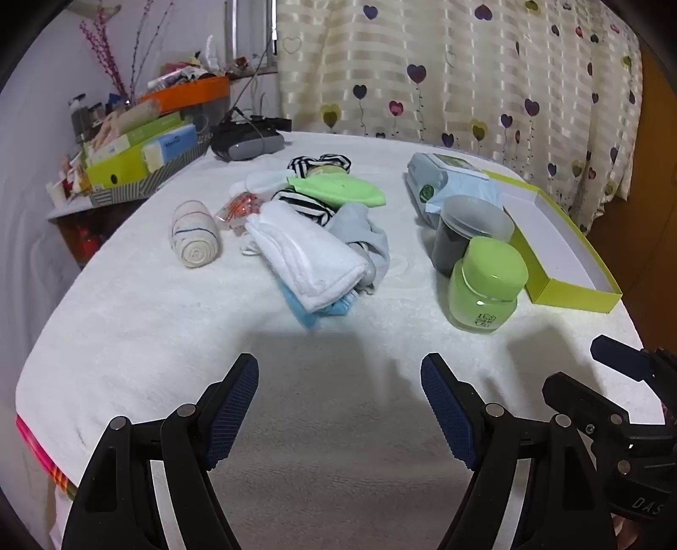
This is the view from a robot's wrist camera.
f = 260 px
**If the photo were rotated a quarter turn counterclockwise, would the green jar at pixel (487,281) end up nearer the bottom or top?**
Top

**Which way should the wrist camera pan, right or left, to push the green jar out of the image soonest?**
Left

